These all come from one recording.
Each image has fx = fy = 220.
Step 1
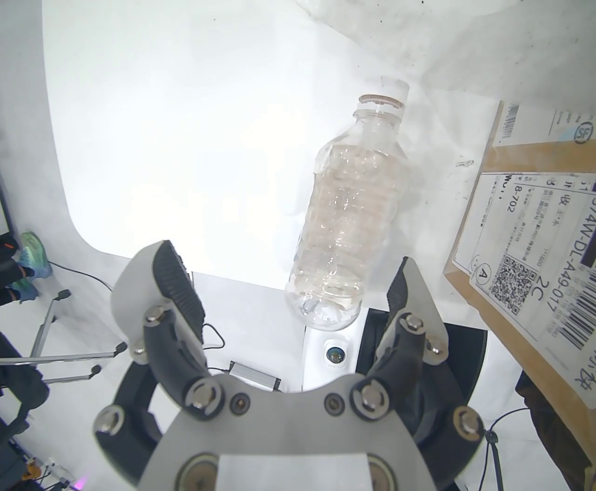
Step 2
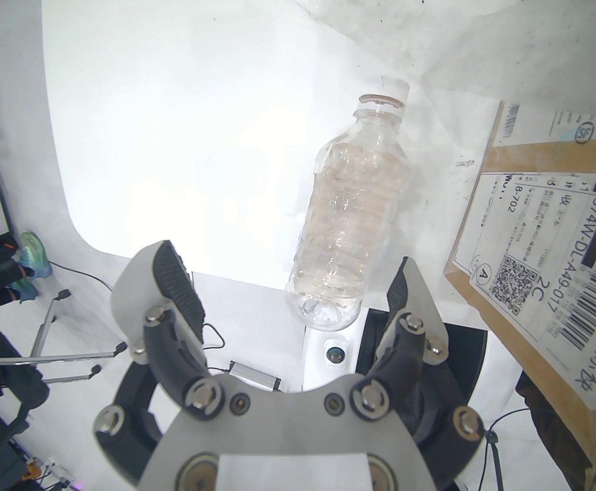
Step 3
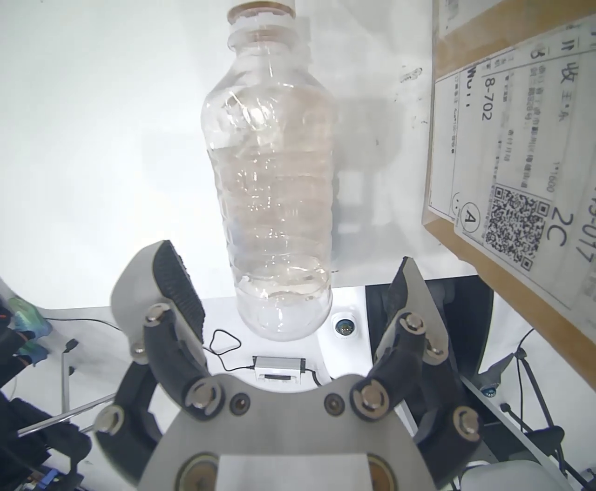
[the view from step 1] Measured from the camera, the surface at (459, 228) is 189 mm away.
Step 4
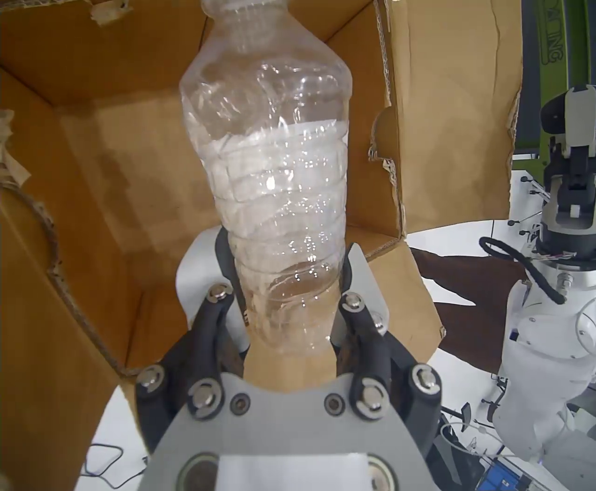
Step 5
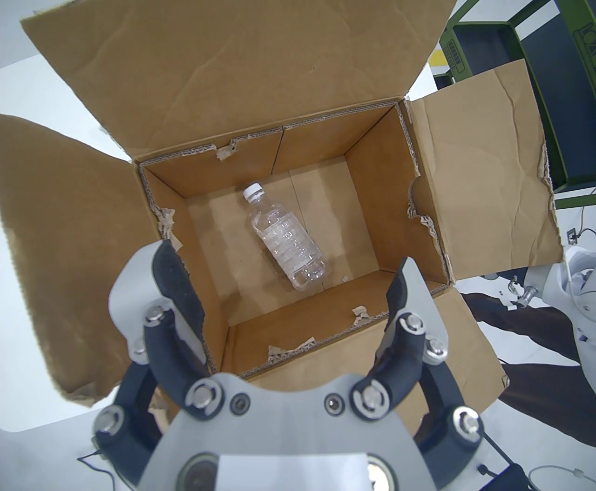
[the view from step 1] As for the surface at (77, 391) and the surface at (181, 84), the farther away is the surface at (77, 391).
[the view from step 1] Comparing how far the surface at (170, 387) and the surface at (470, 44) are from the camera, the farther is the surface at (470, 44).
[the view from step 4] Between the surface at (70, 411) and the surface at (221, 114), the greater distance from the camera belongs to the surface at (70, 411).
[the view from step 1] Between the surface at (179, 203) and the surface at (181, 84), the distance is 111 mm.
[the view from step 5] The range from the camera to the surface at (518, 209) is 235 mm.
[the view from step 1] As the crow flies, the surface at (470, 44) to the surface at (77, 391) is 2752 mm.
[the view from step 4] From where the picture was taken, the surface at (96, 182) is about 235 mm away.
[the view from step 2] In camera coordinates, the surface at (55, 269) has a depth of 1227 mm.
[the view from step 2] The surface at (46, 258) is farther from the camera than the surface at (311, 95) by 1033 mm.
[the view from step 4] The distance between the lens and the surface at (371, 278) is 106 mm.
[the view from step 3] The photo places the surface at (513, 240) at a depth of 82 mm.
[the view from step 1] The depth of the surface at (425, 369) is 78 mm.
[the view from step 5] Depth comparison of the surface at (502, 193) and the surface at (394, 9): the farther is the surface at (502, 193).
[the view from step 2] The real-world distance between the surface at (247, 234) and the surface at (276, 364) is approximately 1093 mm.
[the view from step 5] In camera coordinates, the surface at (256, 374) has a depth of 221 mm.
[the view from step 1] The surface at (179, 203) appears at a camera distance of 237 mm.
